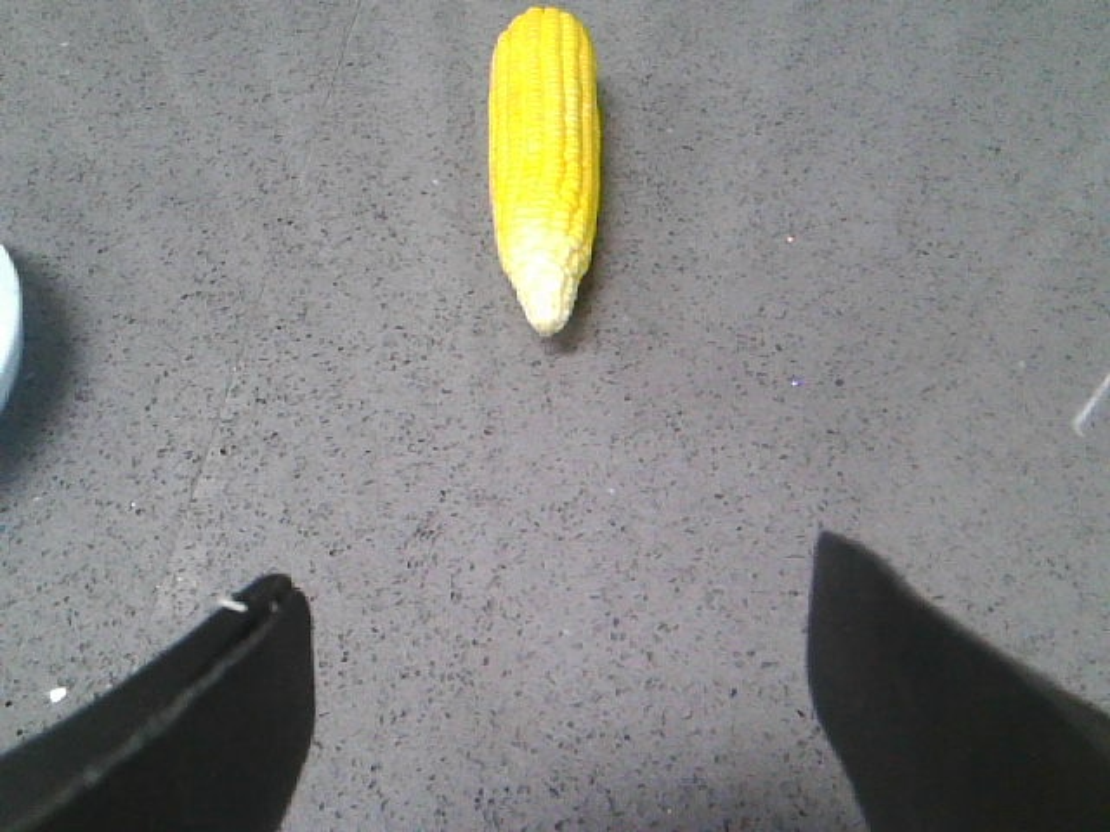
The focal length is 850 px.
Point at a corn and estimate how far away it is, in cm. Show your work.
Location: (545, 120)
Edge pixels: (489, 171), (599, 171)
Apparent span = 599 - 489 = 110 px
Real span ≈ 4.6 cm
Depth = focal length · real span / apparent span = 850 · 4.6 / 110 = 35.5 cm
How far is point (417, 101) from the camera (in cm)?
44.3
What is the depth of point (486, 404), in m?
0.33
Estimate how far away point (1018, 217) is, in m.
0.39
